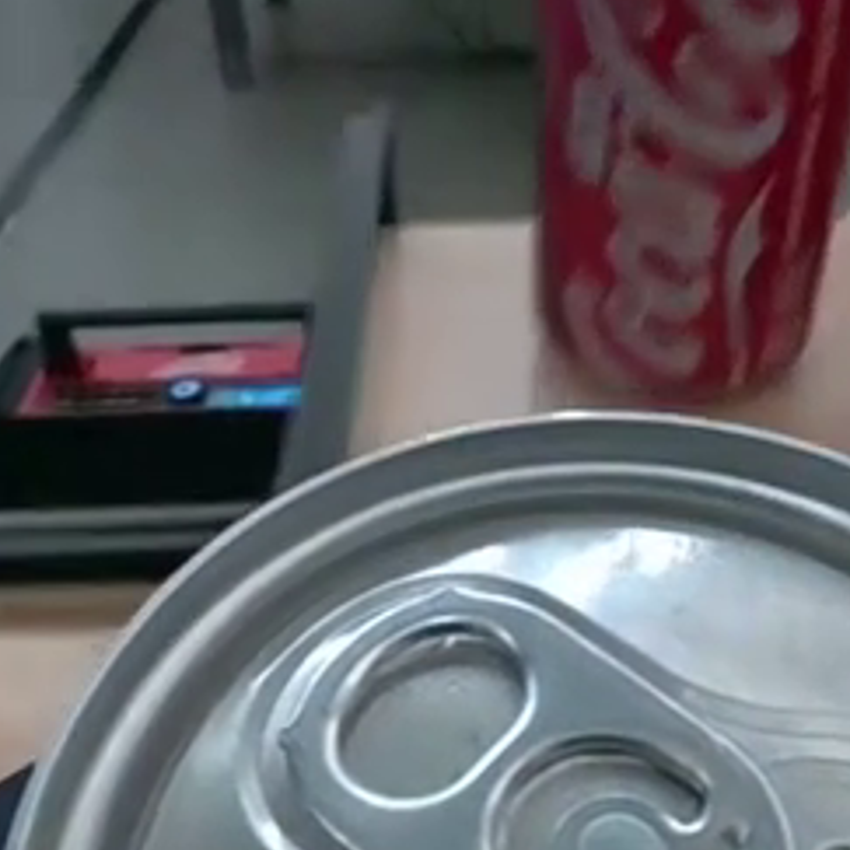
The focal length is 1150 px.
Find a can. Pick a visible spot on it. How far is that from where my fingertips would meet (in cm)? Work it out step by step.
Where the fingertips would meet: at (594, 738), depth ≈ 10.9 cm
Can: at (704, 8), depth ≈ 18.9 cm
Forward = object depth - fingertip depth = 18.9 - 10.9 = 8.0 cm
Right of the fingertips ≈ 2.6 cm
Down from the fingertips ≈ -10.8 cm
Distance = sqrt(forward^2 + right^2 + down^2) = sqrt(8.0^2 + 2.6^2 + (-10.8)^2) = 13.7 cm
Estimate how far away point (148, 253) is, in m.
2.31
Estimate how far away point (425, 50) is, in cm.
296.4
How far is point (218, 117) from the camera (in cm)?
276.0
